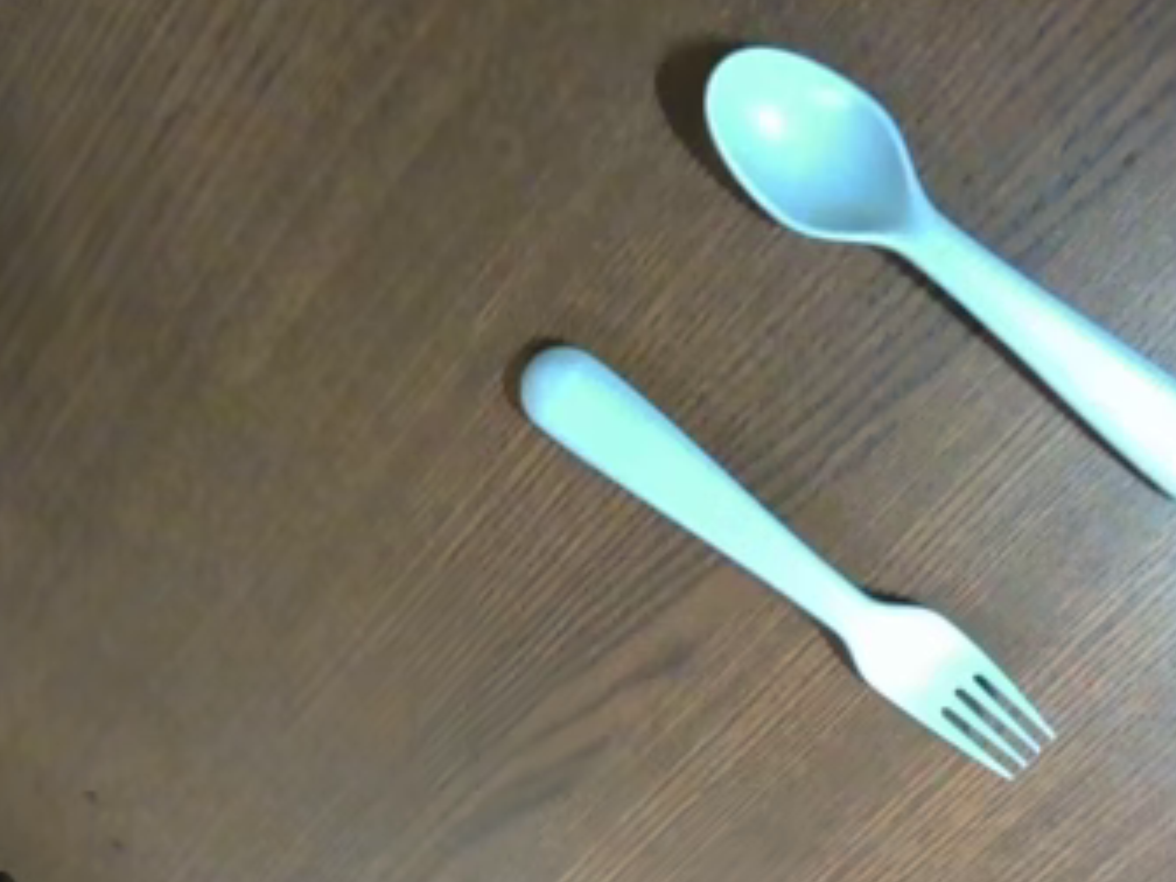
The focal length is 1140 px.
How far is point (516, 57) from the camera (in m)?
0.267
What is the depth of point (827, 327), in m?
0.277
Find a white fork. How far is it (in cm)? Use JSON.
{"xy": [915, 652], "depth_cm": 29.2}
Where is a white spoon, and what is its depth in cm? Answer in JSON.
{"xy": [806, 134], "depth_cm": 25.8}
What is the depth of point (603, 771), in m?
0.315
